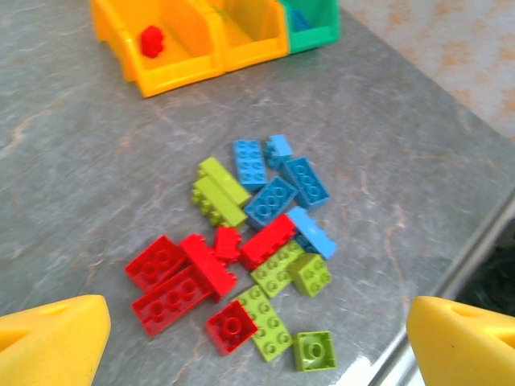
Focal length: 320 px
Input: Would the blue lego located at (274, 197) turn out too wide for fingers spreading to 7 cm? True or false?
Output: false
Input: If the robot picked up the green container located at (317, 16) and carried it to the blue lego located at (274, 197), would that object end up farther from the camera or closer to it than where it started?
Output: closer
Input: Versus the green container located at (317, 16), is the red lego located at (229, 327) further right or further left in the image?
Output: left
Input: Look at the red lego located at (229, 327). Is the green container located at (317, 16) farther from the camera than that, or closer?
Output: farther
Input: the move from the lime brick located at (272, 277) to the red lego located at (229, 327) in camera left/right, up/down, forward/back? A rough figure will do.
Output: left: 4 cm, down: 3 cm and back: 5 cm
